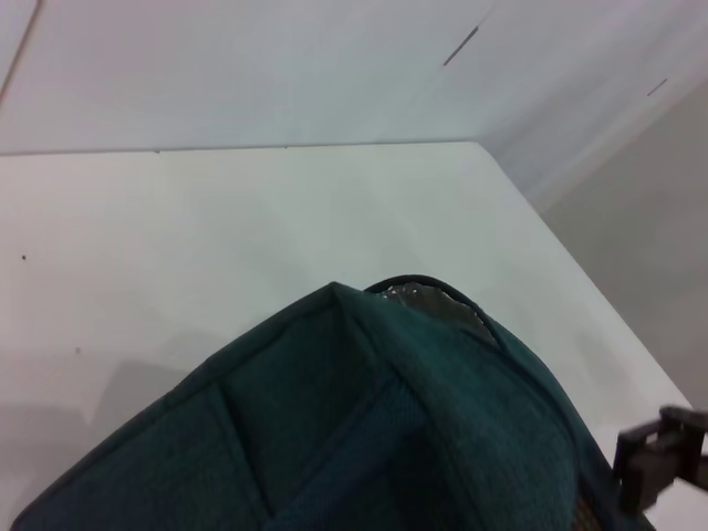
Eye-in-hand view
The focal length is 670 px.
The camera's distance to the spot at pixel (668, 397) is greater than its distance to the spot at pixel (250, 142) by 0.22 m.
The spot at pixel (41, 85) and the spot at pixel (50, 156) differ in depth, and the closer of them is the spot at pixel (41, 85).
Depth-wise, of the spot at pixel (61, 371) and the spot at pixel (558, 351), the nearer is the spot at pixel (61, 371).
